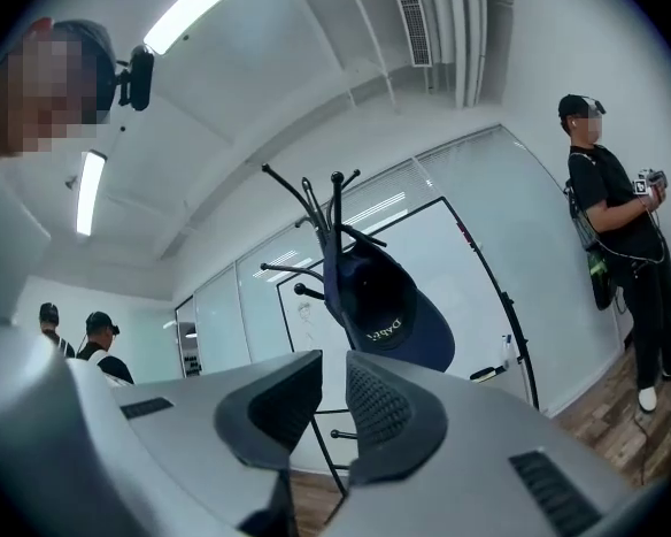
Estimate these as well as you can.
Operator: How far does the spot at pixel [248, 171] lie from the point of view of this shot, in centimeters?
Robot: 210.2cm
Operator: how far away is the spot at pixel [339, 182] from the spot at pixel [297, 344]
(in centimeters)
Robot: 98.6cm
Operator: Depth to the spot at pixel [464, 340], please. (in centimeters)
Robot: 62.7cm
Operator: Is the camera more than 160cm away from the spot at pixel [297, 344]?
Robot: no
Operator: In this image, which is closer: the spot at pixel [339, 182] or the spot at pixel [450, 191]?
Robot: the spot at pixel [339, 182]
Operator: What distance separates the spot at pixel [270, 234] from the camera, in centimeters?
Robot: 171.2cm
